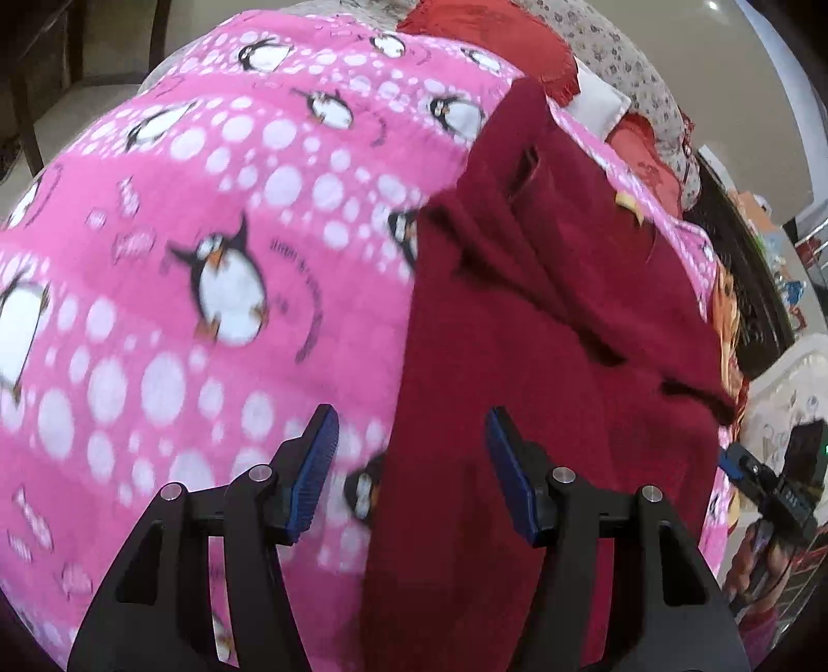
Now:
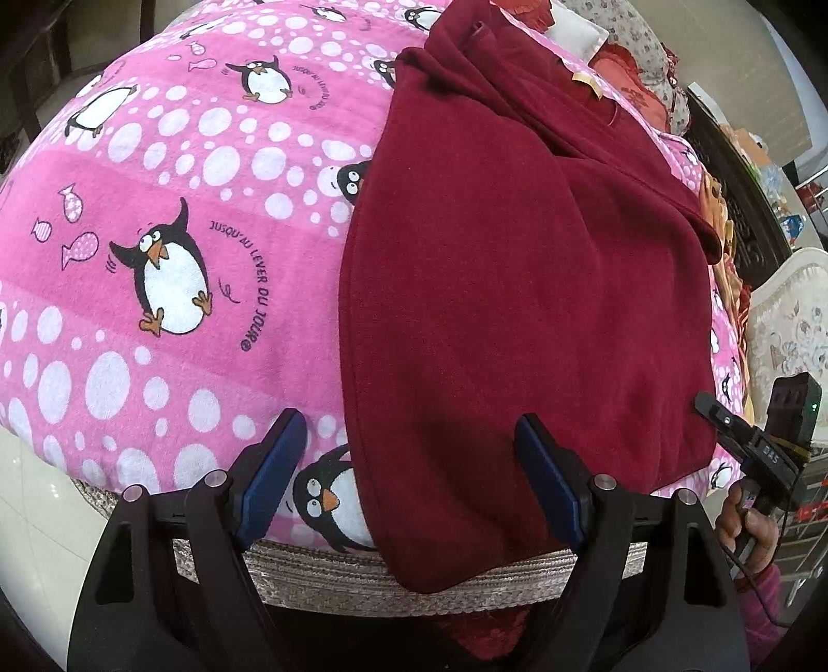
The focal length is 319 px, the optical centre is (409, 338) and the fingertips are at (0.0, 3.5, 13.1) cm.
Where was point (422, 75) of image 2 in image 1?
[453, 250]
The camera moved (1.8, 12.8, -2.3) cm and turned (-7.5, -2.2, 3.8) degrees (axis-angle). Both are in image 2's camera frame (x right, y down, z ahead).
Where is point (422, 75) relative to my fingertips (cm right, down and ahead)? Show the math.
Same point in image 1: (453, 250)
Lens distortion: too large to triangulate
Depth ≈ 17.7 cm
Right of the camera ≈ 0.9 cm
Down from the camera ≈ -19.6 cm
From the fingertips = (right, down, depth) - fingertips = (0.9, -19.6, 17.7) - (0.0, 3.5, 13.1) = (0.9, -23.1, 4.6) cm
Would closing now pinch that exact spot? no
